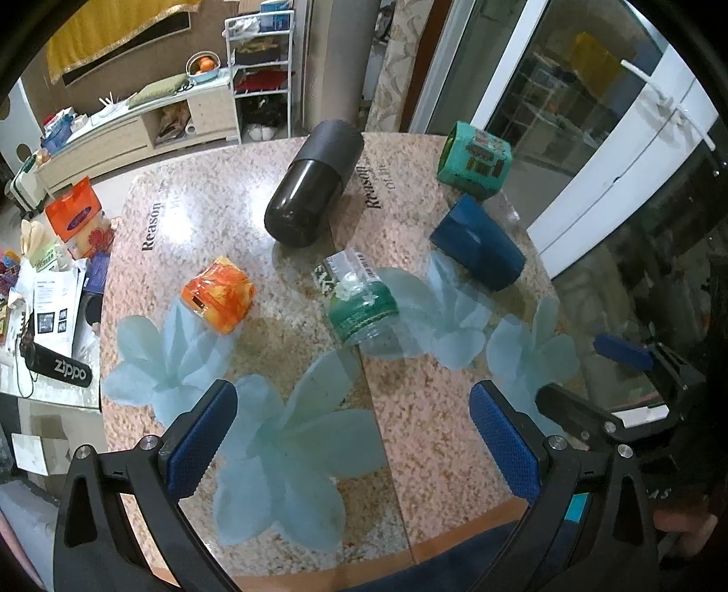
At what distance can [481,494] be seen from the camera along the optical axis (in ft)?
0.791

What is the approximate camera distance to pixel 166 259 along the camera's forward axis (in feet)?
0.963

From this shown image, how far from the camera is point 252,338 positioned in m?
0.277

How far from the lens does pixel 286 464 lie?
0.234m

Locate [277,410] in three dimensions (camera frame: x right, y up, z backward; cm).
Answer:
(-8.0, -10.6, -25.4)

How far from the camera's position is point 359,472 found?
0.241 m

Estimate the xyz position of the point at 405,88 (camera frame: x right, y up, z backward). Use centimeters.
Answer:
(24.5, 110.6, -111.9)

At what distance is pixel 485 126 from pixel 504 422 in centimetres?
111.5

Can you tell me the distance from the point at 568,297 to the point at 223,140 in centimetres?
216.4

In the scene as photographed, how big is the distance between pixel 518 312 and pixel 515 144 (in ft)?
6.437

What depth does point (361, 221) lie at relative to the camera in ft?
1.157

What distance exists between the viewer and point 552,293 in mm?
363

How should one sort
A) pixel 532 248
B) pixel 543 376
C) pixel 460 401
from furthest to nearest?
pixel 532 248 → pixel 543 376 → pixel 460 401

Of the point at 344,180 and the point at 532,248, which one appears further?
the point at 532,248

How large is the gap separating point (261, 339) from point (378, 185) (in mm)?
268

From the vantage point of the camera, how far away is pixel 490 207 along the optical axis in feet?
1.335

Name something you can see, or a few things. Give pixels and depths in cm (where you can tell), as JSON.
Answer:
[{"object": "green label", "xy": [360, 296], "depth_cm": 24.3}, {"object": "glass door", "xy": [592, 137]}, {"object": "dark blue cup", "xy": [480, 244], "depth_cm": 29.7}, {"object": "teal box", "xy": [473, 160], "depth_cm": 33.4}, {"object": "speckled table", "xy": [423, 410], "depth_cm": 27.4}, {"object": "large black cup", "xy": [314, 182], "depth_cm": 28.3}]
